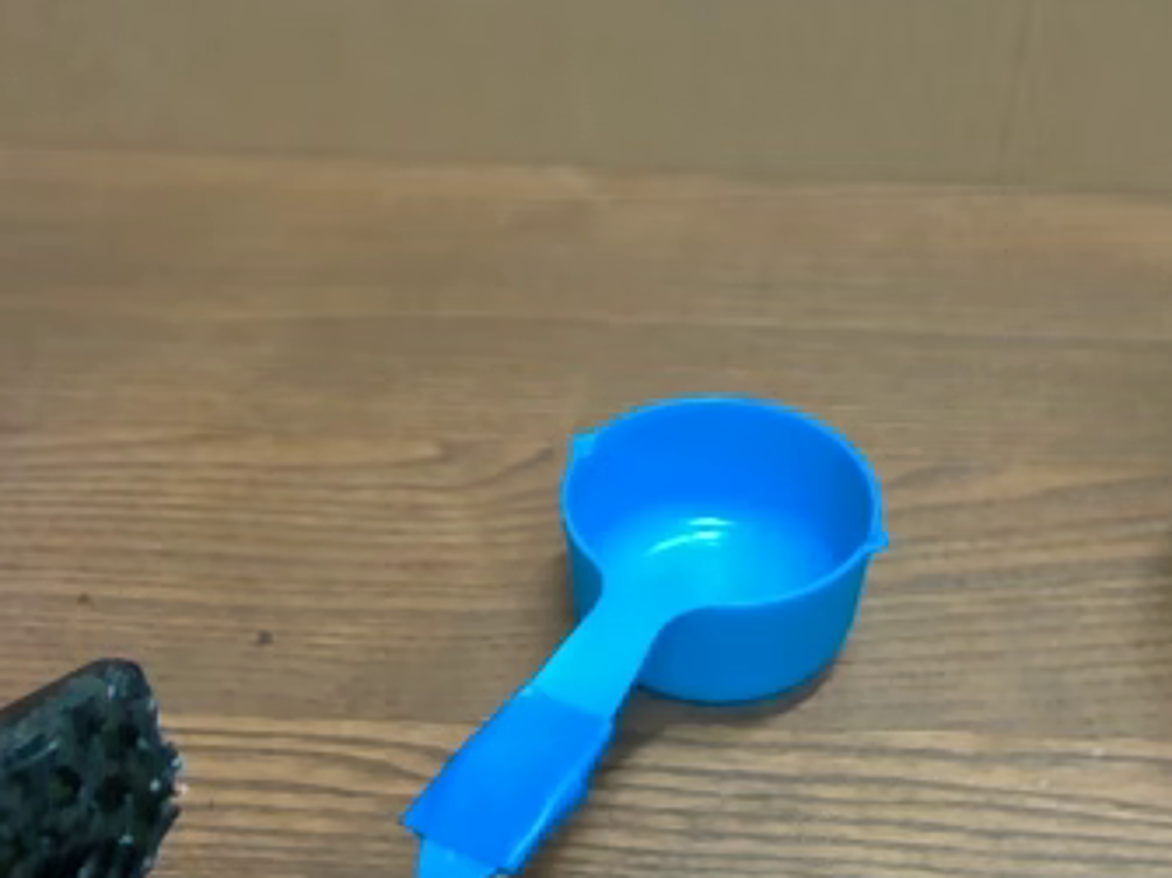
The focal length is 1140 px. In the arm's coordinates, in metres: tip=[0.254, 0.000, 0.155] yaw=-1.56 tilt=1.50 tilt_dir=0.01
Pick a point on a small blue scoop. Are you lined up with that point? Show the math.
Small blue scoop: pixel (725, 512)
Going straight down, the gripper lands: below the picture
Gap right in the picture: about 0.009 m
Gap up in the picture: about 0.210 m
Picture right, in the arm's axes = (cos(yaw), sin(yaw)) = (cos(-1.56), sin(-1.56)) = (0.011, -1.000)
Picture up, in the arm's axes = (-sin(yaw), cos(yaw)) = (1.000, 0.011)
Move = gap right * picture right + gap up * picture up = 0.009 * (0.011, -1.000) + 0.210 * (1.000, 0.011) = (0.210, -0.007) m
Target = tip + move = (0.254, 0.000) + (0.210, -0.007) = (0.464, -0.007) m
Length of the move = sqrt(0.210^2 + (-0.007)^2) = 0.210 m
Lined up (within 0.02 m)? 0.210 >= 0.02, so no
